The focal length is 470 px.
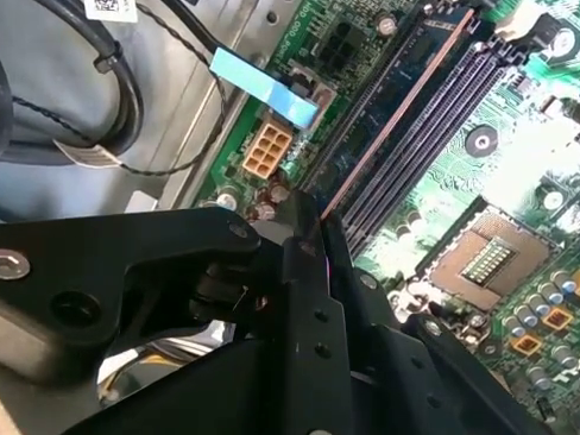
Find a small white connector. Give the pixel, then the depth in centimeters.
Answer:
(268, 149), 16.1 centimeters

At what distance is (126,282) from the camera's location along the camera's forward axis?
0.082 m

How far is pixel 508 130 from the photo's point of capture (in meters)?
0.170

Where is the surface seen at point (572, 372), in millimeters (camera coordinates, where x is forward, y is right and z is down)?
(228, 141, 77)

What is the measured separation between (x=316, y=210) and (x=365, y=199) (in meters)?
0.035

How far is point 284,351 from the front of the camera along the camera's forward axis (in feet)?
0.255

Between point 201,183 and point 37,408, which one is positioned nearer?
point 37,408

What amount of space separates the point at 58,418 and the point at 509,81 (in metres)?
0.164

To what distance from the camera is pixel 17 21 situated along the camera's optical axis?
0.550ft

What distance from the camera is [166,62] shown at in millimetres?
172

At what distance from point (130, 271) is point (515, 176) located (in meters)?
0.151

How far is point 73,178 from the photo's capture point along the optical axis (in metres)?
0.194

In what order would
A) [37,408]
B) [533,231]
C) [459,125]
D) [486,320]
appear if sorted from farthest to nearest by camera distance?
1. [486,320]
2. [533,231]
3. [459,125]
4. [37,408]

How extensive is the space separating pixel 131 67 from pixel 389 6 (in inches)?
3.64

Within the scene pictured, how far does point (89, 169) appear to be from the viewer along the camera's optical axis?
0.192 metres

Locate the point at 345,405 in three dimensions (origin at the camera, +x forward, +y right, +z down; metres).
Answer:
(0.070, 0.008, 0.029)

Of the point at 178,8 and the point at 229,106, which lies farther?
the point at 229,106

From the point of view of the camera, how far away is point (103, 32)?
15.5 centimetres

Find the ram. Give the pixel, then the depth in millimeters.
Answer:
(395, 113), 159 millimeters
